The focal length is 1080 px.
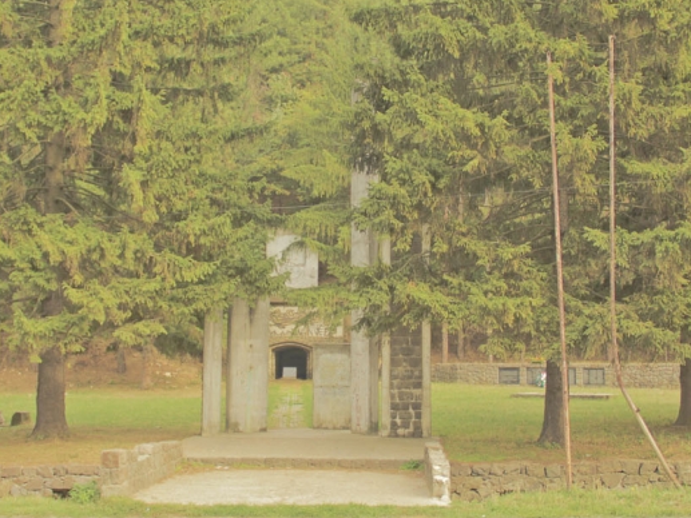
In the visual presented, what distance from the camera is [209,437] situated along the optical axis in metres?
21.0

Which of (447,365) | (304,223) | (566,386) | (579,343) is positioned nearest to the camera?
(566,386)

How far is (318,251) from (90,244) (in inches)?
208

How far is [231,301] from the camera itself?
68.0 ft

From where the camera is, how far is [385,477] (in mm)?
16196

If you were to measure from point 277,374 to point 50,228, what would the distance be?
109ft

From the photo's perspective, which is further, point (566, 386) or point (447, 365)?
point (447, 365)

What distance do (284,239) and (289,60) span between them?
2128 cm

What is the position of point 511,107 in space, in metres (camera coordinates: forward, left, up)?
(19.33, -2.93, 2.69)

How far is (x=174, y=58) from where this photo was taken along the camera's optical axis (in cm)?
2000

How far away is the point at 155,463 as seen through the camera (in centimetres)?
1560

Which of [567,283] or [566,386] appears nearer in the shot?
[566,386]

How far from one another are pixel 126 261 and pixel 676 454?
383 inches

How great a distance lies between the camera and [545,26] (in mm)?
19443

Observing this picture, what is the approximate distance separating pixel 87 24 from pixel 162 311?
5.12 metres

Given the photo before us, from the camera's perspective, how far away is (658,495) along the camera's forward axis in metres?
13.7

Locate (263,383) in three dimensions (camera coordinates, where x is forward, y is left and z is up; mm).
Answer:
(22012, 1662, -2544)

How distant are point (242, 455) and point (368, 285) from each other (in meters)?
3.59

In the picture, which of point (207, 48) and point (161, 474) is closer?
point (161, 474)

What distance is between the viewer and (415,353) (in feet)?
68.8

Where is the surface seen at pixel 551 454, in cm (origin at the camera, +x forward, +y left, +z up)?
(1854, -347, -331)

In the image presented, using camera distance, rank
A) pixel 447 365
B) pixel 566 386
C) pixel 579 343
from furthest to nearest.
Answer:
pixel 447 365 → pixel 579 343 → pixel 566 386

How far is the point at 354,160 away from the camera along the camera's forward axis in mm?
20331
